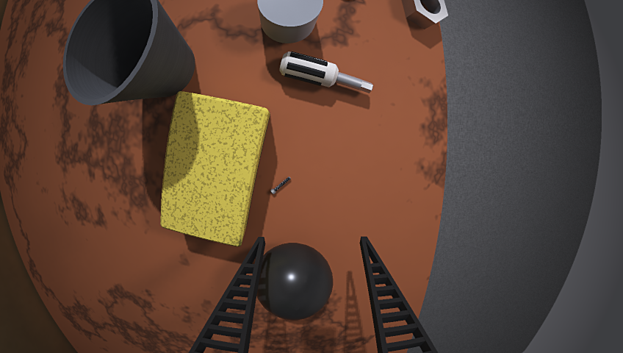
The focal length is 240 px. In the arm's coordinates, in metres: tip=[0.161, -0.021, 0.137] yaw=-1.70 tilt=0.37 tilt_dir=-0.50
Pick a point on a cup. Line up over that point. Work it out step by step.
Cup: at (122, 51)
Going straight down, the gripper lands at: (303, 210)
Error right in the picture ≈ -0.139 m
Error up in the picture ≈ 0.141 m
Picture right, in the arm's axes = (cos(yaw), sin(yaw)) = (cos(-1.70), sin(-1.70)) = (-0.129, -0.992)
Picture up, in the arm's axes = (-sin(yaw), cos(yaw)) = (0.992, -0.129)
Move = error right × picture right + error up × picture up = -0.139 × (-0.129, -0.992) + 0.141 × (0.992, -0.129) = (0.158, 0.120) m
New position = tip + move = (0.161, -0.021) + (0.158, 0.120) = (0.319, 0.099) m
Distance to move = √(0.158² + 0.120²) = 0.198 m
Lined up before moving (within 0.02 m)? 0.198 ≥ 0.02, so no
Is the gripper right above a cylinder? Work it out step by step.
Cylinder: at (289, 18)
Going straight down, the gripper lands at: (303, 210)
Error right in the picture ≈ -0.013 m
Error up in the picture ≈ 0.151 m
Picture right, in the arm's axes = (cos(yaw), sin(yaw)) = (cos(-1.70), sin(-1.70)) = (-0.129, -0.992)
Picture up, in the arm's axes = (-sin(yaw), cos(yaw)) = (0.992, -0.129)
Move = error right × picture right + error up × picture up = -0.013 × (-0.129, -0.992) + 0.151 × (0.992, -0.129) = (0.151, -0.007) m
New position = tip + move = (0.161, -0.021) + (0.151, -0.007) = (0.312, -0.028) m
Distance to move = √(0.151² + (-0.007)²) = 0.151 m
Lined up (within 0.02 m)? 0.151 ≥ 0.02, so no
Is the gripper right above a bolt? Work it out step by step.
Bolt: at (280, 185)
Going straight down, the gripper lands at: (303, 210)
Error right in the picture ≈ -0.019 m
Error up in the picture ≈ 0.025 m
Picture right, in the arm's axes = (cos(yaw), sin(yaw)) = (cos(-1.70), sin(-1.70)) = (-0.129, -0.992)
Picture up, in the arm's axes = (-sin(yaw), cos(yaw)) = (0.992, -0.129)
Move = error right × picture right + error up × picture up = -0.019 × (-0.129, -0.992) + 0.025 × (0.992, -0.129) = (0.027, 0.016) m
New position = tip + move = (0.161, -0.021) + (0.027, 0.016) = (0.188, -0.005) m
Distance to move = √(0.027² + 0.016²) = 0.031 m
Lined up (within 0.02 m)? 0.031 ≥ 0.02, so no
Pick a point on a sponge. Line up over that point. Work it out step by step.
Sponge: at (211, 166)
Going straight down, the gripper lands at: (303, 210)
Error right in the picture ≈ -0.066 m
Error up in the picture ≈ 0.049 m
Picture right, in the arm's axes = (cos(yaw), sin(yaw)) = (cos(-1.70), sin(-1.70)) = (-0.129, -0.992)
Picture up, in the arm's axes = (-sin(yaw), cos(yaw)) = (0.992, -0.129)
Move = error right × picture right + error up × picture up = -0.066 × (-0.129, -0.992) + 0.049 × (0.992, -0.129) = (0.057, 0.059) m
New position = tip + move = (0.161, -0.021) + (0.057, 0.059) = (0.218, 0.038) m
Distance to move = √(0.057² + 0.059²) = 0.082 m
Lined up before moving (within 0.02 m)? 0.082 ≥ 0.02, so no
